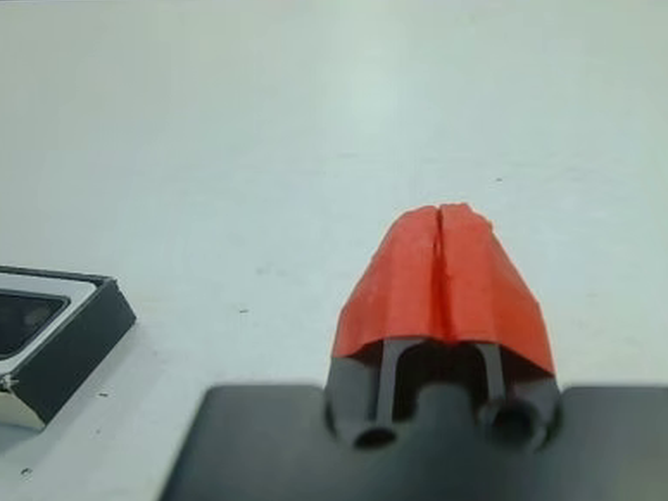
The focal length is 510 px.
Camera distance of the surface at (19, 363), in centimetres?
I'd say 16.9 centimetres.
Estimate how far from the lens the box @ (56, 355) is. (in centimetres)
It's about 17.8 centimetres away.
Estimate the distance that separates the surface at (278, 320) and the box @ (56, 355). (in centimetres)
Best guess: 6.8 centimetres.
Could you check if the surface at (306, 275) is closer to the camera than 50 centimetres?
yep
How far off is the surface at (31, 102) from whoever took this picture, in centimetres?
It's about 45.0 centimetres away.
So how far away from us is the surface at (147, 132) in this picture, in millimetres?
367 millimetres or so.
